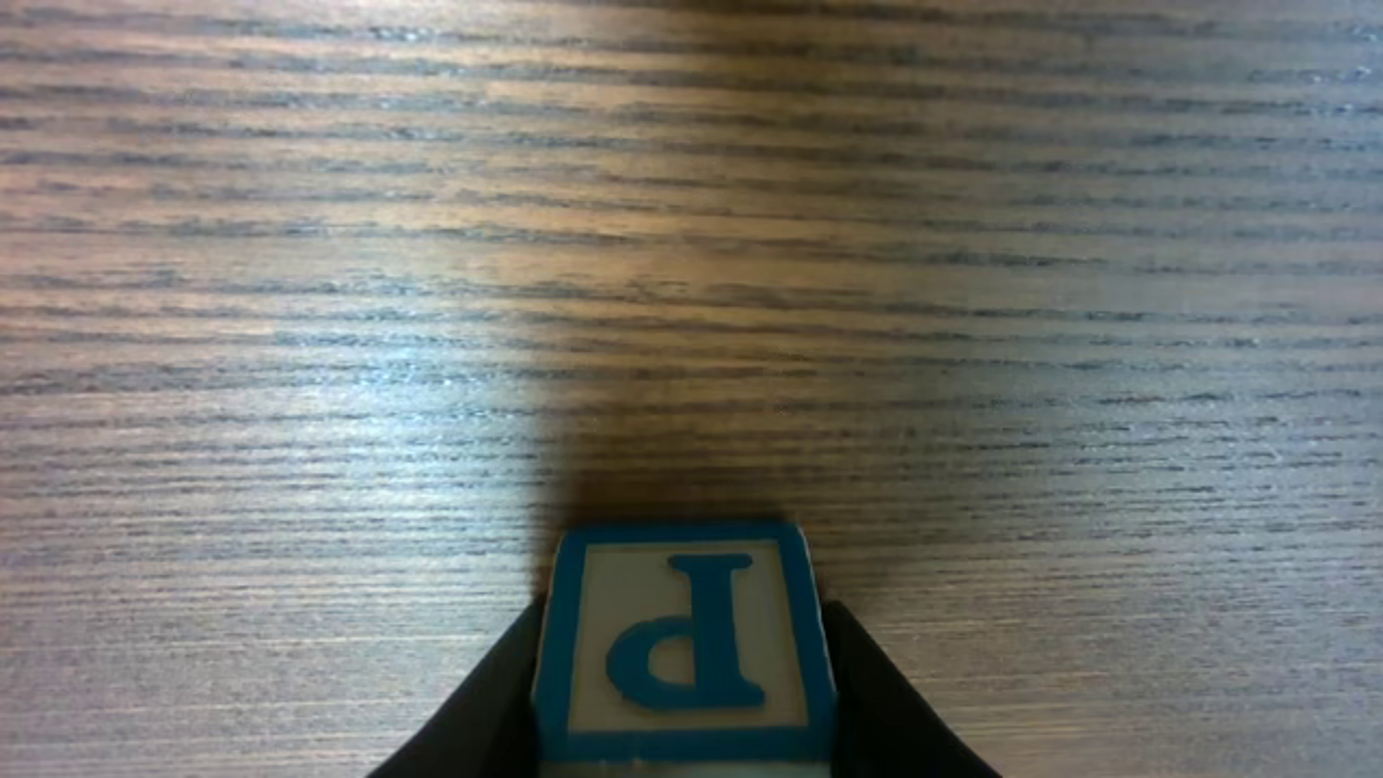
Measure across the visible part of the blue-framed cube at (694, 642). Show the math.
Physical size ≈ 3.0 cm
Opposite edges: (542, 645), (823, 640)
Apparent size = √((823 − 542)² + (645 − 640)²) = 281 px
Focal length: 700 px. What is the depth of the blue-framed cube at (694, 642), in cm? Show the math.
Depth = focal length × physical size / apparent size = 700 × 3.0 / 281 = 7.5 cm
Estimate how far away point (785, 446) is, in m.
0.080
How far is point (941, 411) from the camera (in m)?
0.078
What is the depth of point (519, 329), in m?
0.070
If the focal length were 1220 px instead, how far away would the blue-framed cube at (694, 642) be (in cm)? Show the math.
Depth = focal length × physical size / apparent size = 1220 × 3.0 / 281 = 13.0 cm
